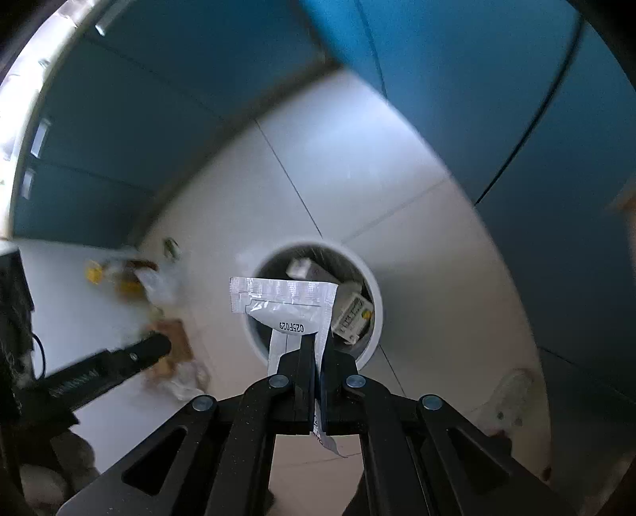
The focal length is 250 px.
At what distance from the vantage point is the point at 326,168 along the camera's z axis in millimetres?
594

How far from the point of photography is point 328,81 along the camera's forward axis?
600 mm

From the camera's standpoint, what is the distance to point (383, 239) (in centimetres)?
53.9

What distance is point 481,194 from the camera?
37.0 cm

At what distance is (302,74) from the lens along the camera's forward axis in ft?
2.054

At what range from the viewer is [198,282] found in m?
0.743

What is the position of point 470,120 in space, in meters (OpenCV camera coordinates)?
(0.212, -0.207, 0.249)

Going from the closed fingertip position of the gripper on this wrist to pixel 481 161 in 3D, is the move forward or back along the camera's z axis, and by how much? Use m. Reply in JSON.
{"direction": "forward", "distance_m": 0.167}

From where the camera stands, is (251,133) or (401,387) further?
(251,133)

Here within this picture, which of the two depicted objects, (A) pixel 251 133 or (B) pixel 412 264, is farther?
(A) pixel 251 133

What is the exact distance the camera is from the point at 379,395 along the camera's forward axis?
0.239 ft

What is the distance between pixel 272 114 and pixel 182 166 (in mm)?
379

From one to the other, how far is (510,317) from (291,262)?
490mm

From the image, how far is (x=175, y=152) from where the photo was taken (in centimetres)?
67.0

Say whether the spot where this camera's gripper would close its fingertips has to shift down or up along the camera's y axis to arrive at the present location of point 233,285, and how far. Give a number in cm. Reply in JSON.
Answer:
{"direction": "up", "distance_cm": 2.7}

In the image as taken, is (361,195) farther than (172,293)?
No

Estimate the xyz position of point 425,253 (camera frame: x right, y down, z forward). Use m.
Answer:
(0.234, -0.031, 0.503)

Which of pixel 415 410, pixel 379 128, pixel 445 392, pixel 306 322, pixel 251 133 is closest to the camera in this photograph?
pixel 415 410

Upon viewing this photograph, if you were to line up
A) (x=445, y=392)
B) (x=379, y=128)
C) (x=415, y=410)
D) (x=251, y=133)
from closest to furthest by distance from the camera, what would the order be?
(x=415, y=410) < (x=445, y=392) < (x=379, y=128) < (x=251, y=133)

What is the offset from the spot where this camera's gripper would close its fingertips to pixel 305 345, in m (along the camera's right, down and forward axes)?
(-0.007, -0.002, -0.023)

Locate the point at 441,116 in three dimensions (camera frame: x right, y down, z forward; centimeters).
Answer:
(20.7, -25.5, 31.7)

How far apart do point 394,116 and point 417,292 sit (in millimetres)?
449

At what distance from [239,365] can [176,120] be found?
77.7cm

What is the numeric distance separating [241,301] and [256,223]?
0.569m

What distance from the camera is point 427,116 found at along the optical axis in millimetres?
369

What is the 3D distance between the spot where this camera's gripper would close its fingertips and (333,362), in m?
0.033

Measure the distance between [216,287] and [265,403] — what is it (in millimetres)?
708
